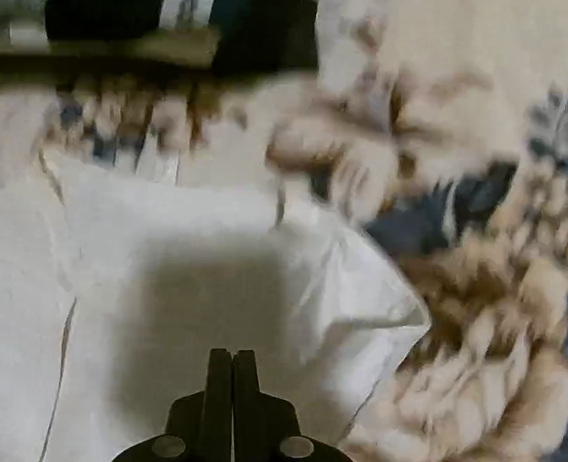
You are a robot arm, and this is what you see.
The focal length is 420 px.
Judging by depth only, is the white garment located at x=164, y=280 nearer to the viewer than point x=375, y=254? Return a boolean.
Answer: false
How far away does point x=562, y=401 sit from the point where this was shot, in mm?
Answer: roughly 213 mm
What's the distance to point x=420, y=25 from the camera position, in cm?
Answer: roughly 25.5 cm
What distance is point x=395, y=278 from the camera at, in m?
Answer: roughly 0.227 m
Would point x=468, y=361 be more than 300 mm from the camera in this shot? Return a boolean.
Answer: false
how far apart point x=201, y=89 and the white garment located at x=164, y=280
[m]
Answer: roughly 0.136 m
